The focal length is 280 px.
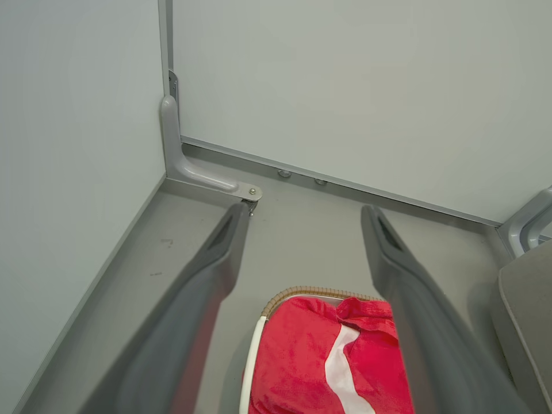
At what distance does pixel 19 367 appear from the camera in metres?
0.321

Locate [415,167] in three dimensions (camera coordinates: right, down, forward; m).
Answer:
(0.345, -0.097, 0.667)

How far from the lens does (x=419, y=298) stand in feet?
0.228

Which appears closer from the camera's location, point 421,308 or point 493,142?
point 421,308

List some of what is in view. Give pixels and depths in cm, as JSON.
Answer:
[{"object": "clothing", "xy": [332, 363], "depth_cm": 38.9}]

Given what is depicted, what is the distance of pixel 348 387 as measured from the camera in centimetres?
35.8

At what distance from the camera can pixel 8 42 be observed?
0.208 meters

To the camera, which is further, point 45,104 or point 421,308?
point 45,104

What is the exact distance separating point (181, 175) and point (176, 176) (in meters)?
0.012

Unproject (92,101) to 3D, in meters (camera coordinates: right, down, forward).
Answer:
(-0.207, -0.120, 0.324)

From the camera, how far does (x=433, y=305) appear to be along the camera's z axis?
0.219 feet

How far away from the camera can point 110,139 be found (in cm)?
37.9

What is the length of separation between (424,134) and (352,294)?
402mm

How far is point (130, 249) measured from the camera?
0.572 metres

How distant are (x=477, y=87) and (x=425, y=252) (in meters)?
0.425

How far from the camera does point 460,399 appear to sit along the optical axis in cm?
5.0

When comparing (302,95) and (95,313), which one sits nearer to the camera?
(95,313)

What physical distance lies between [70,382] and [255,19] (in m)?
0.648
